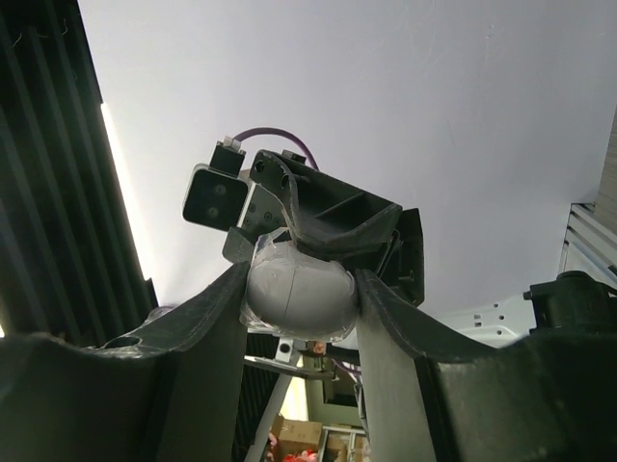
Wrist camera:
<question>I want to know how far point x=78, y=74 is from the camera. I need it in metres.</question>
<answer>Maybe 2.065 metres.</answer>
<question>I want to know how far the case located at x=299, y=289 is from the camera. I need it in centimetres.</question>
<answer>12.4 centimetres, roughly.</answer>
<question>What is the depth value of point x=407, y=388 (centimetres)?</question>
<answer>I'd estimate 7.2 centimetres.</answer>
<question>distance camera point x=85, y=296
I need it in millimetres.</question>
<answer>Around 1981 millimetres.</answer>
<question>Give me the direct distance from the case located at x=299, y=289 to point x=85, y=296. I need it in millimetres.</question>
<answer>Around 2228 millimetres, point to point.</answer>
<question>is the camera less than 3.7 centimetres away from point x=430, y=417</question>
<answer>No.</answer>
